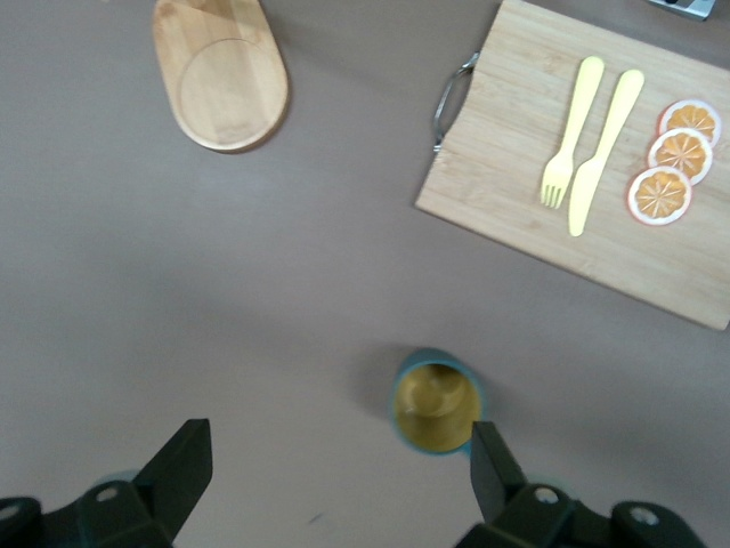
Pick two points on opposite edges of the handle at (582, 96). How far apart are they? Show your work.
True size ≈ 10.0 cm
Endpoints: (567, 150), (595, 56)
Apparent size = √((595 − 567)² + (150 − 56)²) = 98 px
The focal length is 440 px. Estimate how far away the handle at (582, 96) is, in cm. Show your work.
Depth = focal length × true size / apparent size = 440 × 10.0 / 98 = 44.9 cm
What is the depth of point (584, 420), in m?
0.458
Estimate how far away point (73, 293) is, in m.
0.524
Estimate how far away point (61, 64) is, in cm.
53.2
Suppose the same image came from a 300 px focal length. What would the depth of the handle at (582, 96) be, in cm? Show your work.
Depth = focal length × true size / apparent size = 300 × 10.0 / 98 = 30.6 cm
